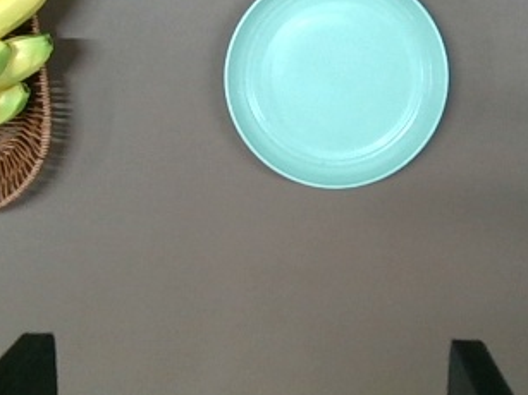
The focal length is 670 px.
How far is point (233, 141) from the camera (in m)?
0.637
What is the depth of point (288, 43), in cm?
61.3
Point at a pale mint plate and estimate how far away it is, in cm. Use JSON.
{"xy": [337, 57], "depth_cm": 61.3}
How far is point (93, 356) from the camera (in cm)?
68.8
